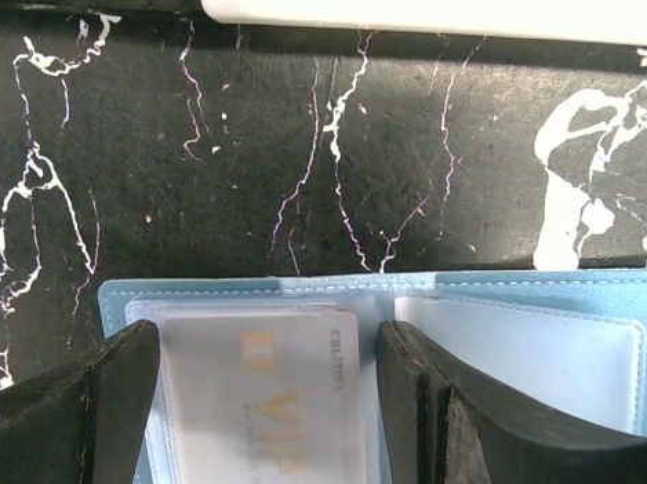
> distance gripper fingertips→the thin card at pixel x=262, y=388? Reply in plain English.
17 mm from the fingertips.
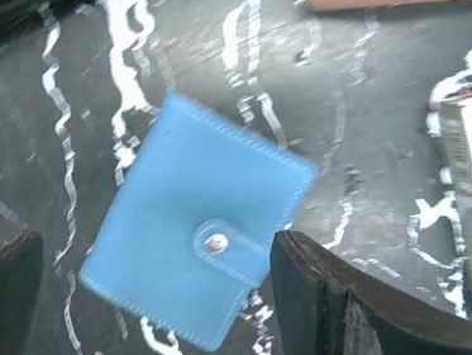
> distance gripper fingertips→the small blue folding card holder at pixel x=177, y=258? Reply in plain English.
88 mm from the fingertips.
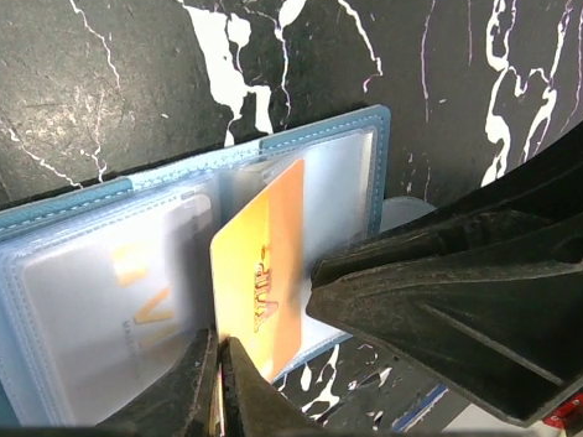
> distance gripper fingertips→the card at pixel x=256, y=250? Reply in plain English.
31 mm from the fingertips.
